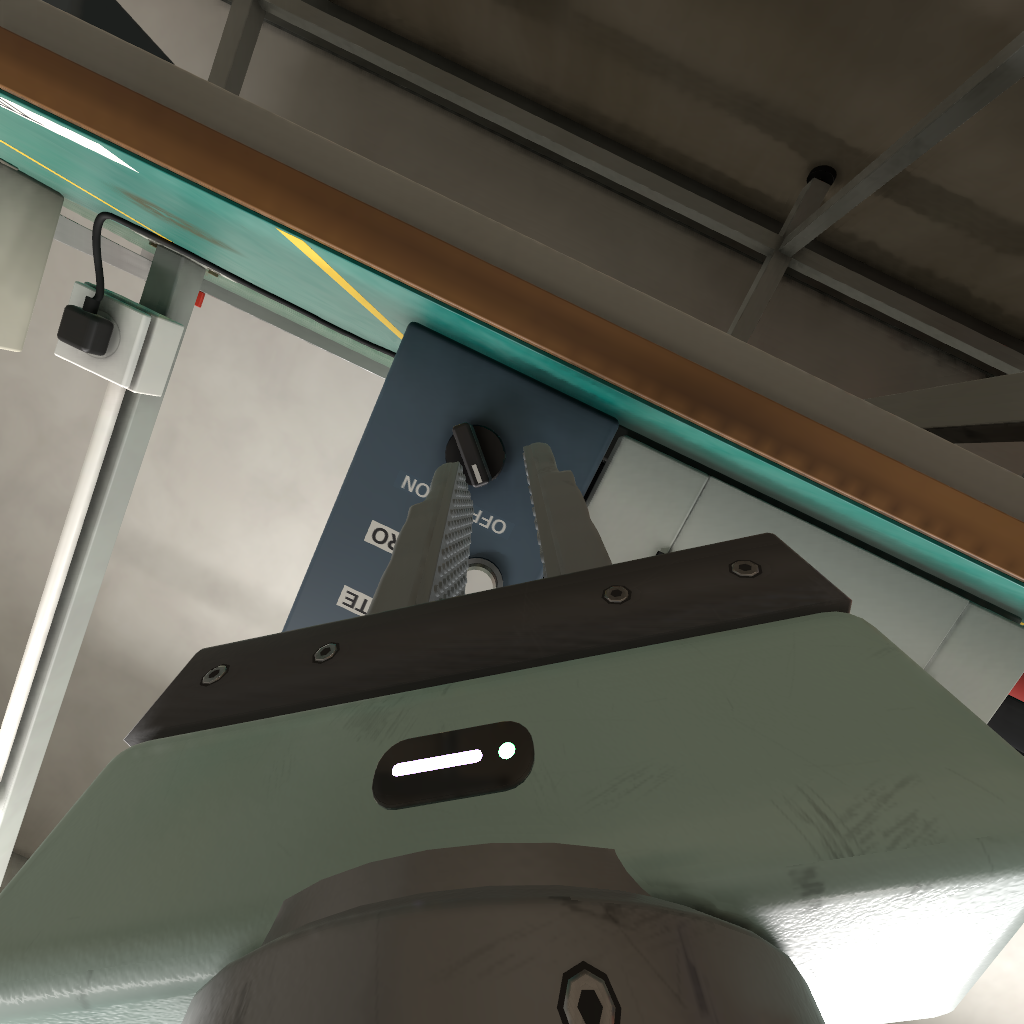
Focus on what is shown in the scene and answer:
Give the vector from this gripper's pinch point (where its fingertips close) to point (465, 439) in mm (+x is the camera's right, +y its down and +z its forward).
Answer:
(-16, -20, 18)

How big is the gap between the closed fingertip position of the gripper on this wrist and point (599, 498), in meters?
0.068

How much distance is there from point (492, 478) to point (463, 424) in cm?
3.4

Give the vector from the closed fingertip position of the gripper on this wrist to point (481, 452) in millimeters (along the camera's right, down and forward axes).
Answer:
(-9, -15, 27)

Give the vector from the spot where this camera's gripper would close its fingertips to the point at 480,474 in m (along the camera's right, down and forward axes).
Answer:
(-0.009, -0.003, 0.019)

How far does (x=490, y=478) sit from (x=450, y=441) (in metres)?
0.030

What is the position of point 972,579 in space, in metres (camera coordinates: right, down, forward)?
(0.221, 0.032, 0.200)

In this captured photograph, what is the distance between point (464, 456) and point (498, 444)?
0.075 feet

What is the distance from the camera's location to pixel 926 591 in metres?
0.224

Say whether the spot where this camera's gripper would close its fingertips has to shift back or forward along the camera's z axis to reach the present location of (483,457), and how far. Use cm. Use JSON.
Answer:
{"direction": "forward", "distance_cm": 2.8}

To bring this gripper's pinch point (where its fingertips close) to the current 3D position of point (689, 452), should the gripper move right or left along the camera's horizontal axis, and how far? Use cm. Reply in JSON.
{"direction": "right", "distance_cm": 10.1}

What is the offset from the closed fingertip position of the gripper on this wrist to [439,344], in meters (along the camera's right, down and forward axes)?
(-0.032, -0.073, 0.035)

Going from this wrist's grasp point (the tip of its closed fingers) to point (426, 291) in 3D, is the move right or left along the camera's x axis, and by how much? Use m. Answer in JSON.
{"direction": "left", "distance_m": 0.027}

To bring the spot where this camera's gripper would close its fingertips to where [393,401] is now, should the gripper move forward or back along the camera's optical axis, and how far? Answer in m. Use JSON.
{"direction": "forward", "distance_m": 0.040}

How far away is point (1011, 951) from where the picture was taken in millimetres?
1288

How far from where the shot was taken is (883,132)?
29.48 inches

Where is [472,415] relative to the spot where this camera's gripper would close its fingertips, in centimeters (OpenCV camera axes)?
(-1.5, -3.7, 3.9)

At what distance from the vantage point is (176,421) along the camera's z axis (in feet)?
3.933

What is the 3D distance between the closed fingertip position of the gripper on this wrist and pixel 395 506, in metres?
0.076

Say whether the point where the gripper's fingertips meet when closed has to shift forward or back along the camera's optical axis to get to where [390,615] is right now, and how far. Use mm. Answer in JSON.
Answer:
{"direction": "back", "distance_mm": 108}
